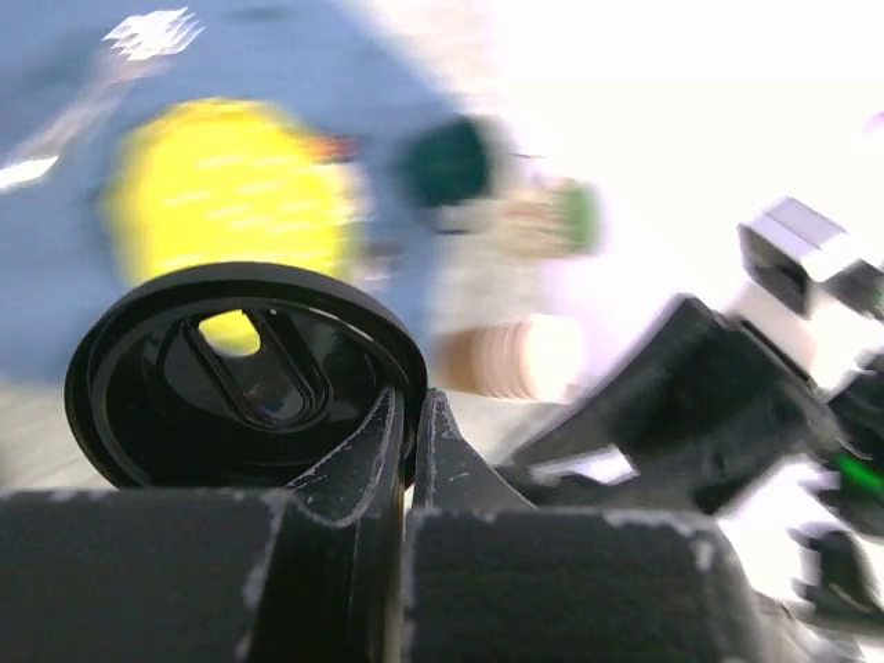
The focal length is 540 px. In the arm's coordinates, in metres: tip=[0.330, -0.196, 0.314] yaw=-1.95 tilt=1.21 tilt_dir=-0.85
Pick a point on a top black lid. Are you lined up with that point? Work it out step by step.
Top black lid: pixel (167, 410)
Spot straight below the gripper: (73, 389)
Error right in the picture: about -0.046 m (as if seen from straight overhead; perspective puts the point's pixel right of the landing spot)
Error up in the picture: about -0.004 m
Picture right, in the arm's axes = (cos(yaw), sin(yaw)) = (cos(-1.95), sin(-1.95)) = (-0.370, -0.929)
Picture up, in the arm's axes = (-sin(yaw), cos(yaw)) = (0.929, -0.370)
Move = error right * picture right + error up * picture up = -0.046 * (-0.370, -0.929) + (-0.004) * (0.929, -0.370) = (0.013, 0.044) m
Goal = tip + move = (0.330, -0.196) + (0.013, 0.044) = (0.343, -0.152) m
Length of the move = sqrt(0.013^2 + 0.044^2) = 0.046 m
Lined up (within 0.02 m)? 0.046 >= 0.02, so no
